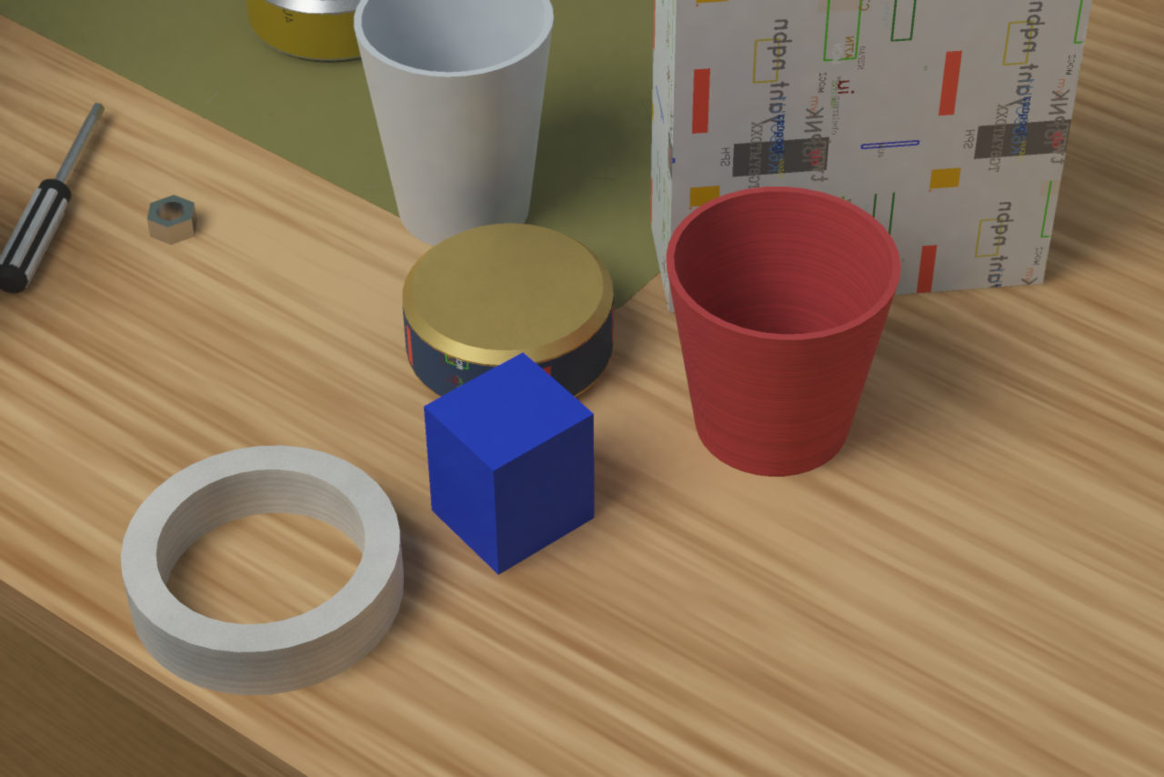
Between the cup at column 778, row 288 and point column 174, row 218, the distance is 28 centimeters.
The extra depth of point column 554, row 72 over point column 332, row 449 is 18 centimeters.
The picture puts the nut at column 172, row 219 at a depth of 101 centimeters.
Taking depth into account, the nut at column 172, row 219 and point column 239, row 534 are 19 centimeters apart.
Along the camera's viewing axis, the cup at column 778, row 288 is 92 centimeters out.
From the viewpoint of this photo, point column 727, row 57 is 88 centimeters away.
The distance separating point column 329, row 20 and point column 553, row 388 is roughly 30 centimeters.
